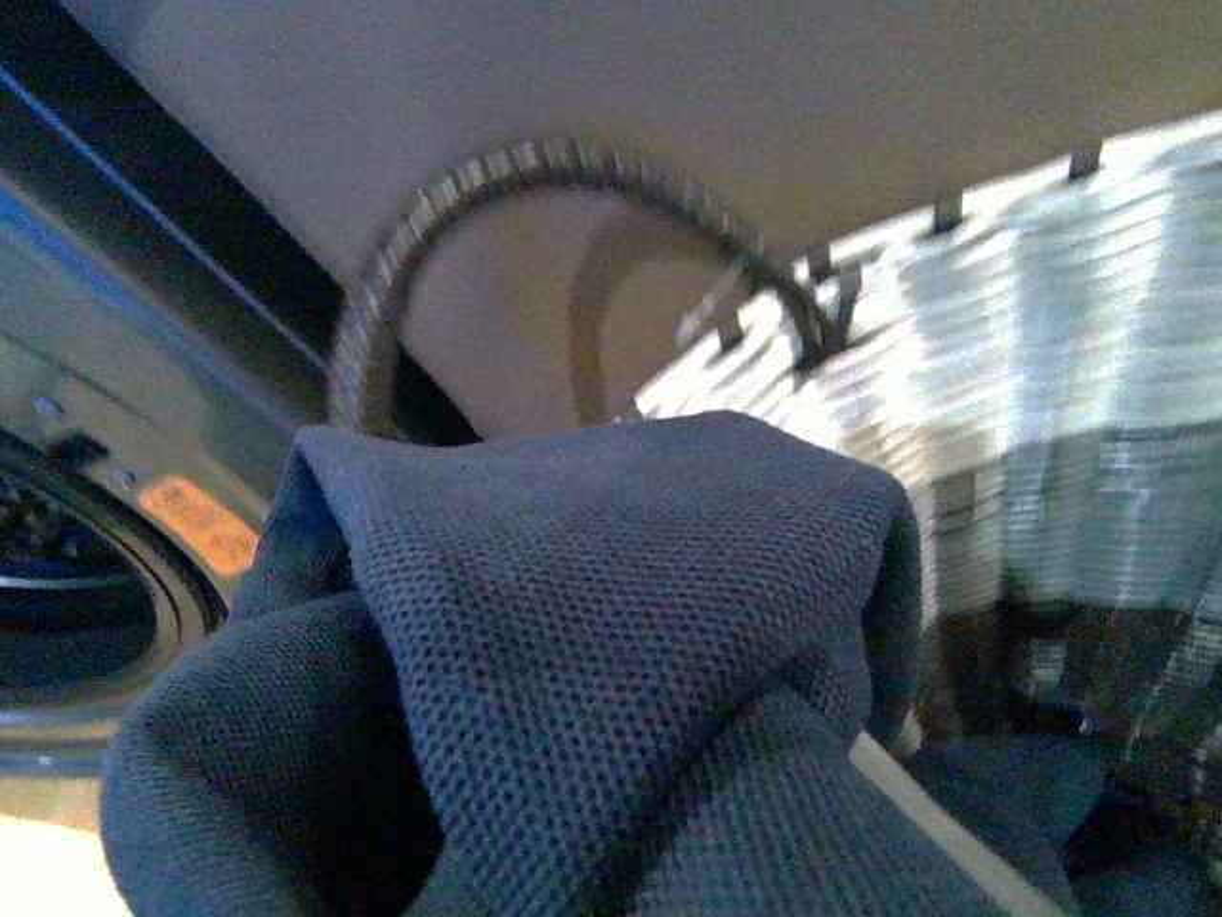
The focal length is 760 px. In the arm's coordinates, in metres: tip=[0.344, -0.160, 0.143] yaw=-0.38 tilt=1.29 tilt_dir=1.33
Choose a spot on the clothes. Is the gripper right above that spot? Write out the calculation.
Clothes: at (613, 652)
Spot straight below the gripper: (671, 638)
Offset right in the picture ≈ 0.009 m (measured parallel to the ground, though from here the point appears left of the landing spot)
Offset up in the picture ≈ -0.021 m
Picture right, in the arm's axes = (cos(yaw), sin(yaw)) = (cos(-0.38), sin(-0.38)) = (0.929, -0.371)
Picture up, in the arm's axes = (-sin(yaw), cos(yaw)) = (0.371, 0.929)
Move = offset right × picture right + offset up × picture up = 0.009 × (0.929, -0.371) + (-0.021) × (0.371, 0.929) = (0.001, -0.023) m
Target = tip + move = (0.344, -0.160) + (0.001, -0.023) = (0.345, -0.183) m
Distance to move = √(0.001² + (-0.023)²) = 0.023 m
Lined up (within 0.02 m)? 0.023 ≥ 0.02, so no
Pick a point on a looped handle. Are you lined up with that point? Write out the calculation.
Looped handle: at (554, 165)
Spot straight below the gripper: (671, 638)
Offset right in the picture ≈ -0.016 m
Offset up in the picture ≈ 0.116 m
Picture right, in the arm's axes = (cos(yaw), sin(yaw)) = (cos(-0.38), sin(-0.38)) = (0.929, -0.371)
Picture up, in the arm's axes = (-sin(yaw), cos(yaw)) = (0.371, 0.929)
Move = offset right × picture right + offset up × picture up = -0.016 × (0.929, -0.371) + 0.116 × (0.371, 0.929) = (0.028, 0.114) m
Target = tip + move = (0.344, -0.160) + (0.028, 0.114) = (0.372, -0.046) m
Distance to move = √(0.028² + 0.114²) = 0.117 m
Lined up (within 0.02 m)? 0.117 ≥ 0.02, so no
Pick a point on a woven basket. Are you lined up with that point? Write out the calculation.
Woven basket: at (1070, 381)
Spot straight below the gripper: (671, 638)
Offset right in the picture ≈ 0.097 m
Offset up in the picture ≈ 0.141 m
Picture right, in the arm's axes = (cos(yaw), sin(yaw)) = (cos(-0.38), sin(-0.38)) = (0.929, -0.371)
Picture up, in the arm's axes = (-sin(yaw), cos(yaw)) = (0.371, 0.929)
Move = offset right × picture right + offset up × picture up = 0.097 × (0.929, -0.371) + 0.141 × (0.371, 0.929) = (0.142, 0.095) m
Target = tip + move = (0.344, -0.160) + (0.142, 0.095) = (0.486, -0.065) m
Distance to move = √(0.142² + 0.095²) = 0.171 m
Lined up (within 0.02 m)? 0.171 ≥ 0.02, so no
